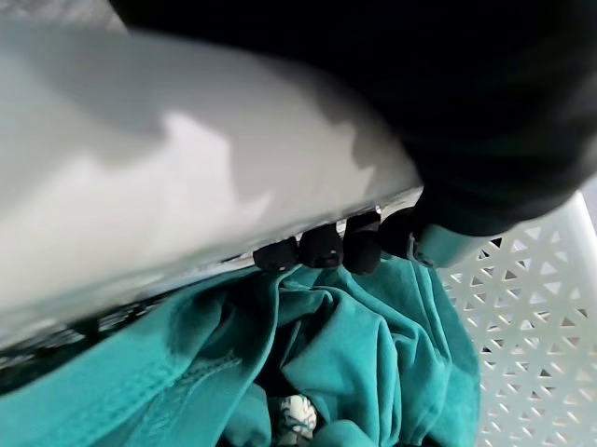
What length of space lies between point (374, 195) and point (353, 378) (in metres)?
0.074

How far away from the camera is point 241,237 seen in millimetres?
65

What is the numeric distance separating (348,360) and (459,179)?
7.9 cm

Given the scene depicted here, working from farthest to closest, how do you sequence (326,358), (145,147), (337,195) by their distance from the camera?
(326,358) > (337,195) > (145,147)

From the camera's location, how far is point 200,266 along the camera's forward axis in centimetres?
6.5

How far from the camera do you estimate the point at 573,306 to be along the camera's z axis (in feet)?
0.521

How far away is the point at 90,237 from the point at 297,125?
0.044m

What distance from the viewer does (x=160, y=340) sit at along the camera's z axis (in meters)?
0.085

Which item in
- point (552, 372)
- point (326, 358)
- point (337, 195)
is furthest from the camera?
point (552, 372)

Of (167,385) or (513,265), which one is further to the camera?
(513,265)

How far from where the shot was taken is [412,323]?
0.503 feet

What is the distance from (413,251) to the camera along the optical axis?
0.109m

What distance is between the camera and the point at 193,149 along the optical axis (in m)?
0.054

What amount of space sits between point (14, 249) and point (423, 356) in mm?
161

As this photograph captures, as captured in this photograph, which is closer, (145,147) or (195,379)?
(145,147)

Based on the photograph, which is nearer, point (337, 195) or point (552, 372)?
point (337, 195)

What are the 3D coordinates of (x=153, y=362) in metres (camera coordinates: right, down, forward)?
(-0.042, 0.034, 0.082)

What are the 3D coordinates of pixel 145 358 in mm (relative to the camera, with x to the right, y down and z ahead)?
(-44, 33, 81)

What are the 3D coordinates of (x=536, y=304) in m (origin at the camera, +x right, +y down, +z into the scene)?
(0.135, 0.038, 0.171)

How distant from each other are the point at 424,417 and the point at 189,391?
112 mm

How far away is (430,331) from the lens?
16.8 cm

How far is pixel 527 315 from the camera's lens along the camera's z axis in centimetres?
17.5

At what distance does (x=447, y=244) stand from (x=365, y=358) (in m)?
0.056
